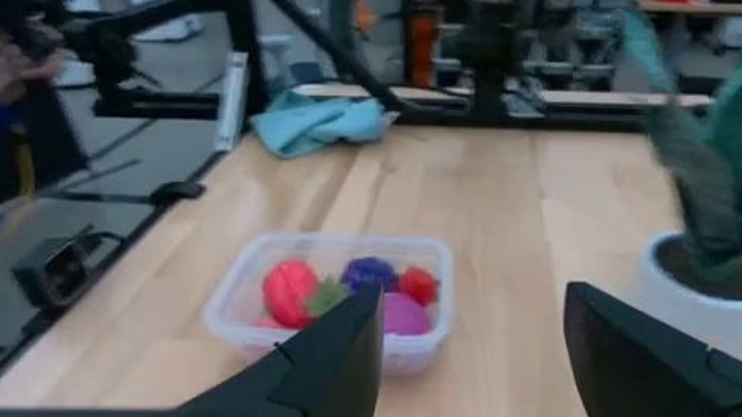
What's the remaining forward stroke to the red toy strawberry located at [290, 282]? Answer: approx. 25.2cm
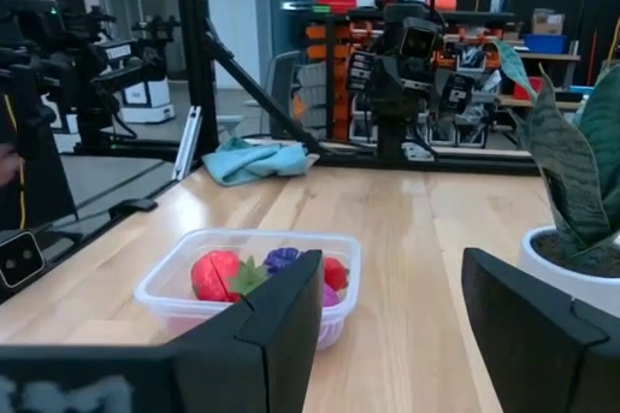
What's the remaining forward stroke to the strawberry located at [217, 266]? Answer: approx. 20.1cm
